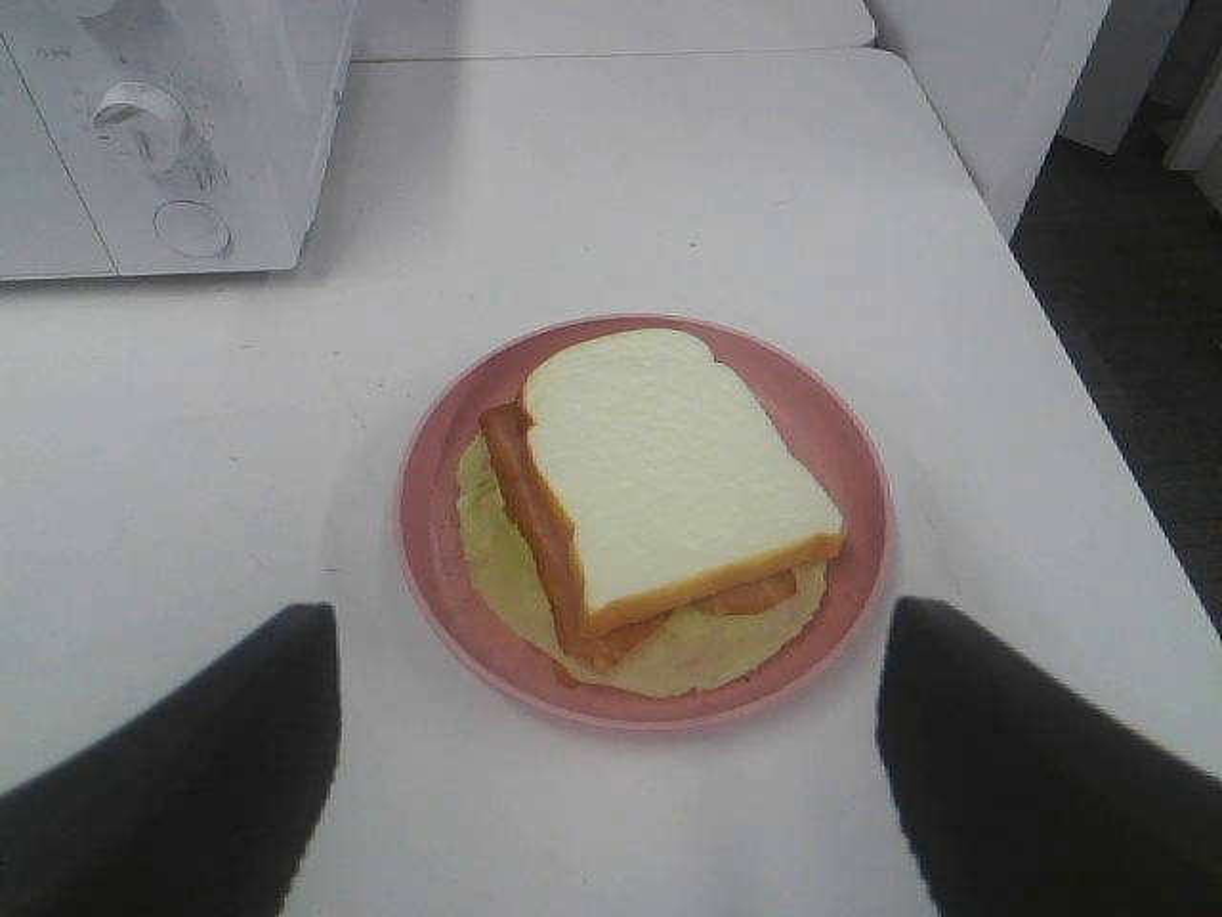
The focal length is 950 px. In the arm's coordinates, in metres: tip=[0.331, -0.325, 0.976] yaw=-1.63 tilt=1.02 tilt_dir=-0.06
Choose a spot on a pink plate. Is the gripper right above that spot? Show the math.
Pink plate: pixel (443, 575)
Spot straight below the gripper: below the image
Error right in the image ≈ -0.059 m
Error up in the image ≈ 0.139 m
Image right, in the arm's axes = (cos(yaw), sin(yaw)) = (cos(-1.63), sin(-1.63)) = (-0.059, -0.998)
Image up, in the arm's axes = (-sin(yaw), cos(yaw)) = (0.998, -0.059)
Move = error right × image right + error up × image up = -0.059 × (-0.059, -0.998) + 0.139 × (0.998, -0.059) = (0.142, 0.051) m
Target = tip + move = (0.331, -0.325) + (0.142, 0.051) = (0.473, -0.274) m
Length of the move = √(0.142² + 0.051²) = 0.151 m
Lined up (within 0.02 m)? 0.151 ≥ 0.02, so no
